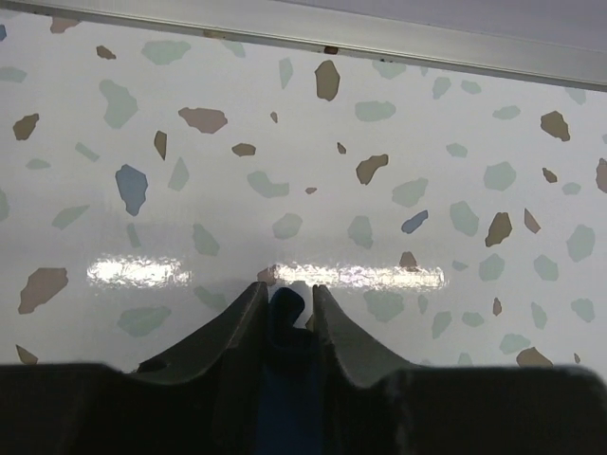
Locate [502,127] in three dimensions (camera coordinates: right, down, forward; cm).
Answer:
(10.1, -5.4, 19.3)

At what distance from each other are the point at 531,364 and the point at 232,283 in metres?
0.153

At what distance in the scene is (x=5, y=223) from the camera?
148 millimetres

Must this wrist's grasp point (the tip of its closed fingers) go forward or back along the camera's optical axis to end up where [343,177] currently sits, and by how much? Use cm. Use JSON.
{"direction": "forward", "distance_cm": 2.7}

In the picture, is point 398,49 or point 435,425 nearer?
point 435,425

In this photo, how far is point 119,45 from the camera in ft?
0.533

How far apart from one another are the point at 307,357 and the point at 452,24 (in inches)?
7.14

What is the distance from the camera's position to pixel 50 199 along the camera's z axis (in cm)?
15.2

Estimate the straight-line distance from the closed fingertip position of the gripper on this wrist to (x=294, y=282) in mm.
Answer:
18

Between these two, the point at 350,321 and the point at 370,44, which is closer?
the point at 350,321

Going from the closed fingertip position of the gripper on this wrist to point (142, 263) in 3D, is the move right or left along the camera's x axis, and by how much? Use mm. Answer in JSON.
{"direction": "left", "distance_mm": 62}

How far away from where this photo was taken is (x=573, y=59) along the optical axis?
205 mm

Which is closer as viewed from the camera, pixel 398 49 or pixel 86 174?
pixel 86 174

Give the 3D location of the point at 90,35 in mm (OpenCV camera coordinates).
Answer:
(-96, -86, 161)

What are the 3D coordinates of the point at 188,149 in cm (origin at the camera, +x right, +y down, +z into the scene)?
(-5.4, -3.6, 16.3)

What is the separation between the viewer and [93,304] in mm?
151

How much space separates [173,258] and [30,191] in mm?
64

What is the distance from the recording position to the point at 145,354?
0.153m

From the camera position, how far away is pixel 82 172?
0.508ft

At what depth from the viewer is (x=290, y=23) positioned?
0.178m

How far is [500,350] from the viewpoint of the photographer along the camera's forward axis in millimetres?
181

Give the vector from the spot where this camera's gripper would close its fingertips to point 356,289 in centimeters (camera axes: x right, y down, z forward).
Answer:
(3.0, 0.3, 2.3)

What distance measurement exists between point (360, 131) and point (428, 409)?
0.161m

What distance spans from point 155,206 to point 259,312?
2.73 inches

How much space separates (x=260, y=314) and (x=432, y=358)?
0.307 ft

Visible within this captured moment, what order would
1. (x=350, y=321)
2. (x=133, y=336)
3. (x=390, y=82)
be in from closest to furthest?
(x=350, y=321) → (x=133, y=336) → (x=390, y=82)

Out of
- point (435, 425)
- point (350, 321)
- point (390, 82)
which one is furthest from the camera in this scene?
point (390, 82)
